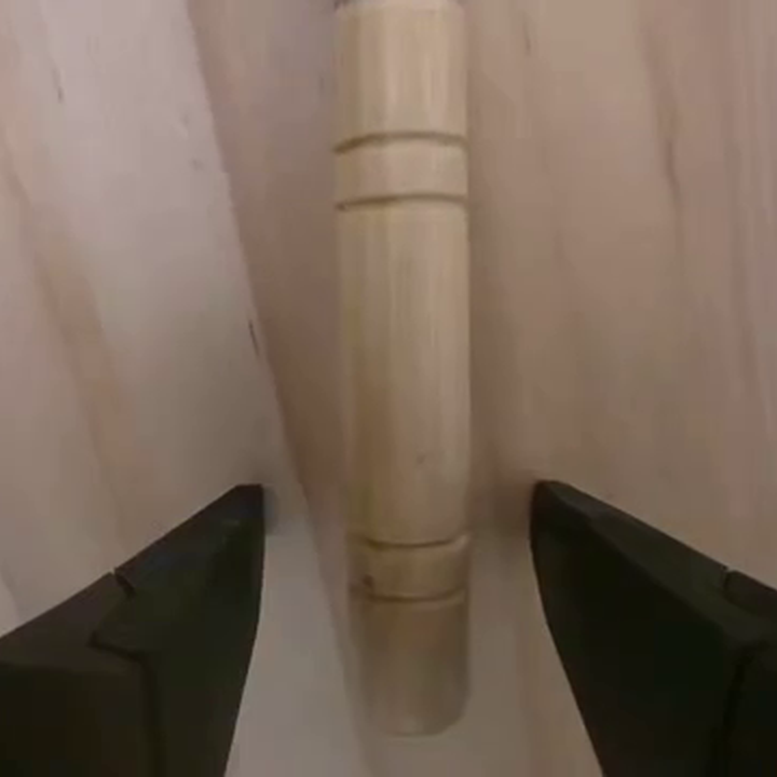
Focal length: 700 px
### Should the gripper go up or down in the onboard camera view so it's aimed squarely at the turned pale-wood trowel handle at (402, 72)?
up

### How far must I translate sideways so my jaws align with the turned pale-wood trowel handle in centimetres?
0.3 cm left

